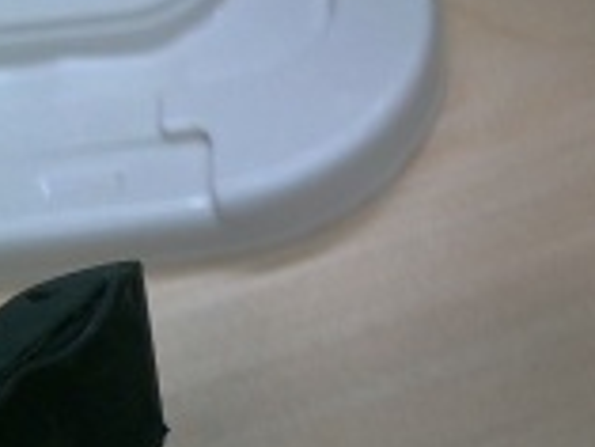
what is distance of the spot at 498,115 to the camera
1. 14.2 cm
2. 28.6 cm
3. 115.9 cm
4. 57.6 cm
-> 1
How far does the camera sit from the spot at 142,9?
1. 14.8 cm
2. 7.5 cm
3. 29.4 cm
4. 58.3 cm
-> 1
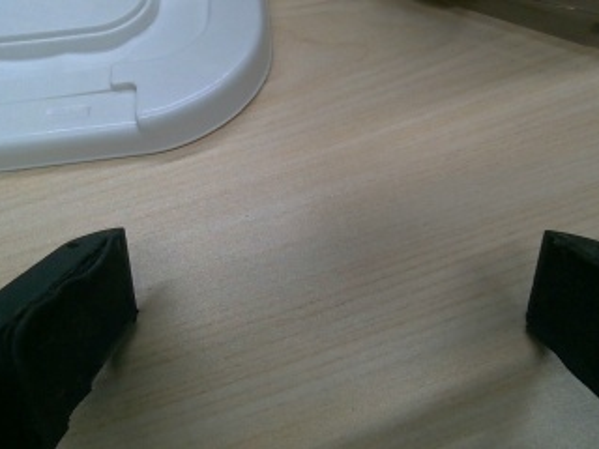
what is distance of the lid @ 73,75 to the camera
1. 12.1 cm
2. 54.1 cm
3. 25.6 cm
-> 1
How far does the camera sit from the spot at 339,242?
1. 23.9 cm
2. 10.8 cm
3. 16.1 cm
-> 2
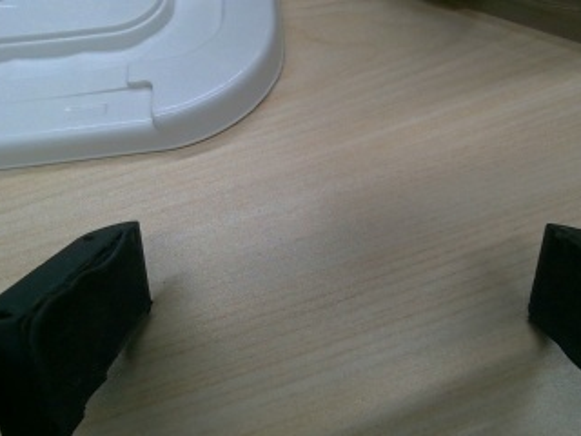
what is distance of the white lid @ 218,75 to the camera
1. 11.8 cm
2. 5.9 cm
-> 1
How far does the camera sit from the spot at 538,48?
1. 13.4 cm
2. 9.6 cm
-> 1
